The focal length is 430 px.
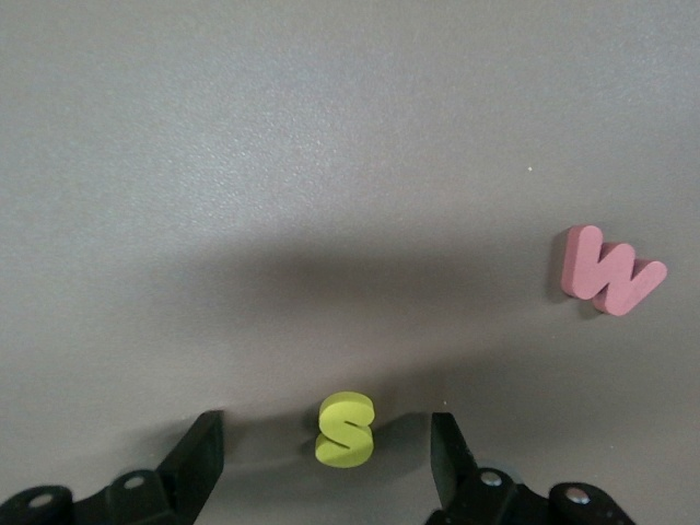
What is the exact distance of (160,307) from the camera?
0.144 m

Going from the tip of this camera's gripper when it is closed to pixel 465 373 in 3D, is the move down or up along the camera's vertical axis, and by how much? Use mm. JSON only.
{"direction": "up", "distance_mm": 23}

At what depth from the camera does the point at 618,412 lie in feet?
0.530

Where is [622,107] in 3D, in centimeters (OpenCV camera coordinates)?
(9.5, -5.6, 14.8)

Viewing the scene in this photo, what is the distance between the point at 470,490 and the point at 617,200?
0.114m

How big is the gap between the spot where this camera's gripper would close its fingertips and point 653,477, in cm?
13.0

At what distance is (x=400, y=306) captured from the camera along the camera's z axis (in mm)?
151

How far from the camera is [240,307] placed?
146mm

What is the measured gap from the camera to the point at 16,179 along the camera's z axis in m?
0.137

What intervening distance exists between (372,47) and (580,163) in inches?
3.27

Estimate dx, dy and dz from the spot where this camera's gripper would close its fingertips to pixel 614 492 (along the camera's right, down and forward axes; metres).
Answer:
(0.113, 0.026, 0.001)

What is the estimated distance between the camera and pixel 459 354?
0.154 m

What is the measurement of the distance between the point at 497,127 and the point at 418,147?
0.028 metres

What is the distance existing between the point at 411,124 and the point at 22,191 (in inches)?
5.13

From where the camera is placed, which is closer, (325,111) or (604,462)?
(325,111)

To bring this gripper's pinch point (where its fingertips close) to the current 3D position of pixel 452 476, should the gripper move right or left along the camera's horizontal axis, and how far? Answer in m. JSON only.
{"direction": "right", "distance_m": 0.038}

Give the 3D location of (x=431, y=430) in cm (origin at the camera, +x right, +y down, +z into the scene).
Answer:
(2.7, 5.7, 14.9)

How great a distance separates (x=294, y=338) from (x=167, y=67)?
9.9cm

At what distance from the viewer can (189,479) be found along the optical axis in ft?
0.406

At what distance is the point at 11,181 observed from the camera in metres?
0.136

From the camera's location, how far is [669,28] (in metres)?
0.146

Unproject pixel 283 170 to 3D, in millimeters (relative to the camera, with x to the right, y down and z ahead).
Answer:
(-23, -33, 142)

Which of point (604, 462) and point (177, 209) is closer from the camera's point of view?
point (177, 209)
